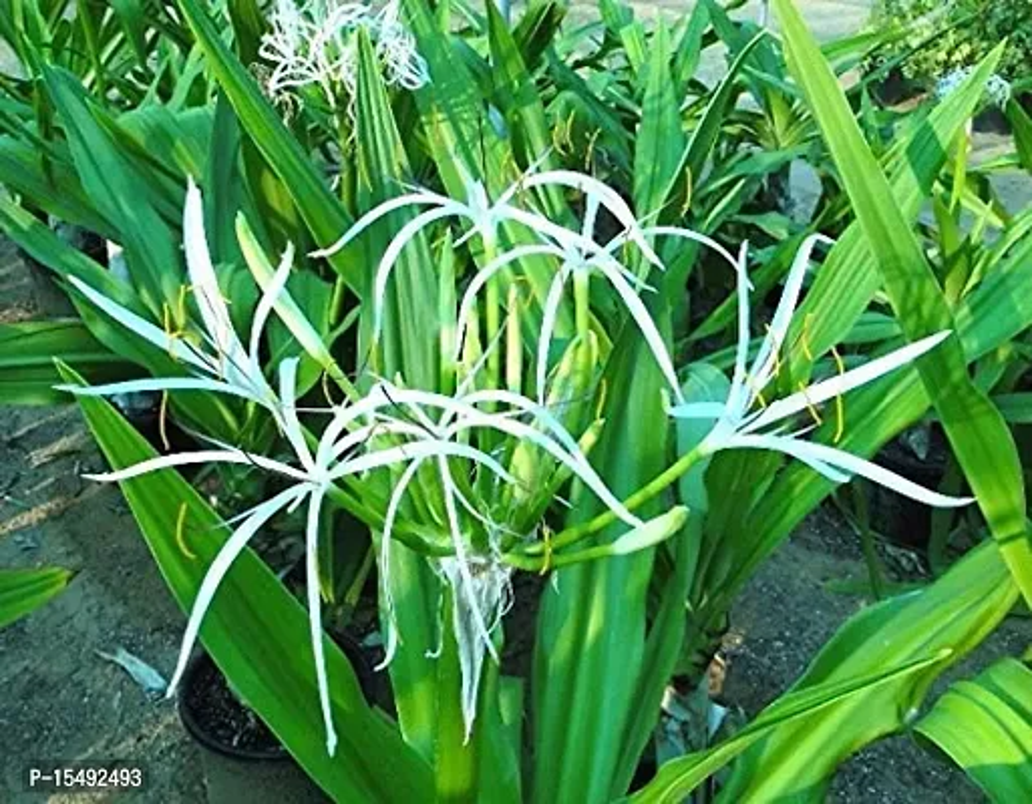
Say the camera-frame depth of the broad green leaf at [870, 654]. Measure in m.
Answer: 1.48 m
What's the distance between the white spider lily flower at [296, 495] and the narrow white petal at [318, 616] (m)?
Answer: 0.07 m
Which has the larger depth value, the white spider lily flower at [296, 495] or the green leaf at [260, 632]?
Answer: The green leaf
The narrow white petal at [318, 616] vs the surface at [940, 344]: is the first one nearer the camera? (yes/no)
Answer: Yes
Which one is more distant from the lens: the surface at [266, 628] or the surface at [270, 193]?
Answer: The surface at [270, 193]
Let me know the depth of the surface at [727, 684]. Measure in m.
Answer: 2.18 m
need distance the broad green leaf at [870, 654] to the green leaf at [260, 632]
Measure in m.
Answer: 0.42 m
